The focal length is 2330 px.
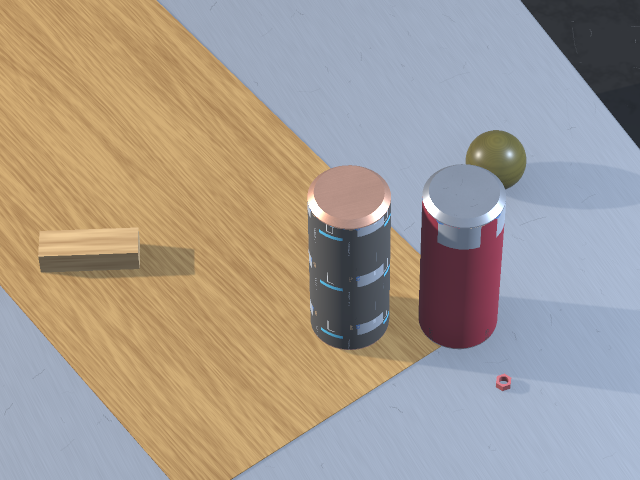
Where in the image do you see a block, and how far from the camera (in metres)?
(89,250), 1.592 metres

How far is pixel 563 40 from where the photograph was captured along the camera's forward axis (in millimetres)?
2913

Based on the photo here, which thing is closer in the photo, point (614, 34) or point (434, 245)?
point (434, 245)

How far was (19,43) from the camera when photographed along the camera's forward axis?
1745 mm

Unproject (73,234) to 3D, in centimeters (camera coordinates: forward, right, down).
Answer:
(160.2, -17.0, -0.4)

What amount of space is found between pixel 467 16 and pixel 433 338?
12.39 inches

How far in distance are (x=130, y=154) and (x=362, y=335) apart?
24.4 centimetres

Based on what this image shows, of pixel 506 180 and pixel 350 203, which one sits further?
pixel 506 180

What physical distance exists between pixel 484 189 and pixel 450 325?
4.33 inches

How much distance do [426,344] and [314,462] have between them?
12.0cm

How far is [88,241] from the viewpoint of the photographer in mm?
1597

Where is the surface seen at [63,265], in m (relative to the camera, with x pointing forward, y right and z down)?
(1.598, -0.176, 0.018)

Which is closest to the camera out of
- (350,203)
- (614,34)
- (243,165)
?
(350,203)

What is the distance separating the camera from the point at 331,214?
57.37 inches

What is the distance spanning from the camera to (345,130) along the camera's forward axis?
168.6cm

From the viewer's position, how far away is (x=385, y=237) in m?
1.482

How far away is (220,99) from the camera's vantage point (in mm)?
1706

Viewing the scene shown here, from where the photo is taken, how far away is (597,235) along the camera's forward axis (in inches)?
63.75
